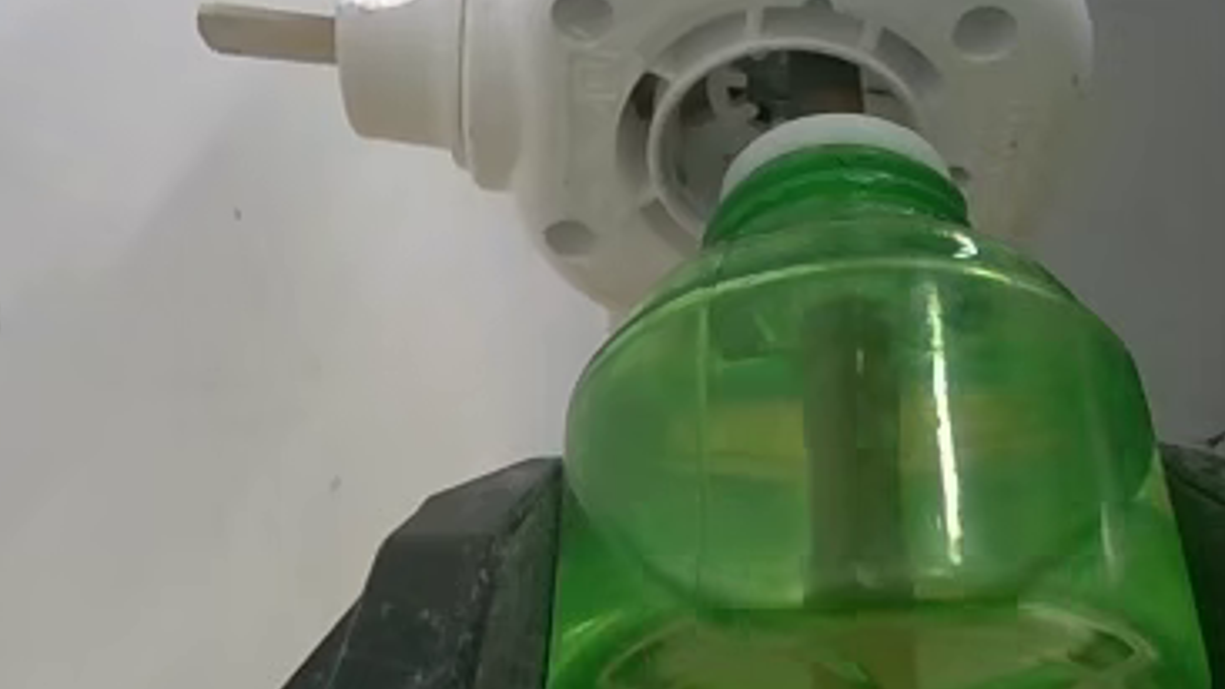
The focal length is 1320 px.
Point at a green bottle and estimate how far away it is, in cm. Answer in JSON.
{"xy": [871, 580], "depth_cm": 7.4}
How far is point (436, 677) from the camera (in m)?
0.067
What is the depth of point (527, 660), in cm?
8.1
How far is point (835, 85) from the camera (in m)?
0.115
